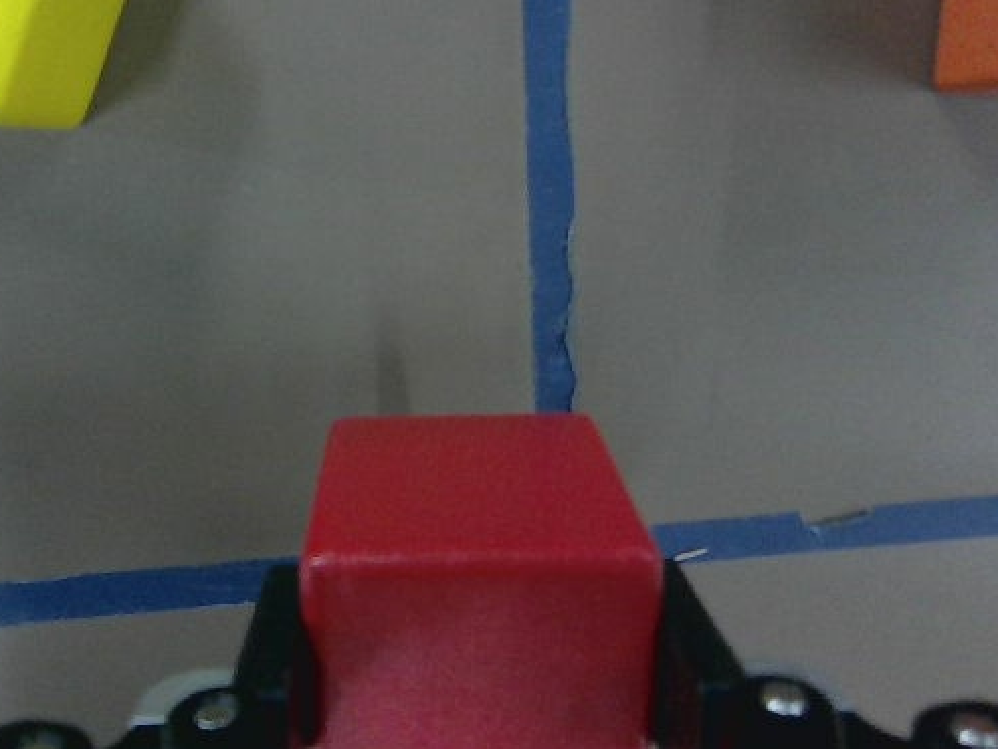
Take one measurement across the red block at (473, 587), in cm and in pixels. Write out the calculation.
Physical size: about 5.2 cm
Edges: (302, 587), (659, 587)
Size in the image = 659 - 302 = 357 px
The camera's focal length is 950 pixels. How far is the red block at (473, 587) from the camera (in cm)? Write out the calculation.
Distance from the camera = focal length * physical size / size in the image = 950 * 5.2 / 357 = 13.8 cm
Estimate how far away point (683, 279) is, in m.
0.222
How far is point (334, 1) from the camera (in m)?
0.209
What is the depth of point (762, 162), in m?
0.218
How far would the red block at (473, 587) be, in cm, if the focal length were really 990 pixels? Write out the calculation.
Distance from the camera = focal length * physical size / size in the image = 990 * 5.2 / 357 = 14.4 cm
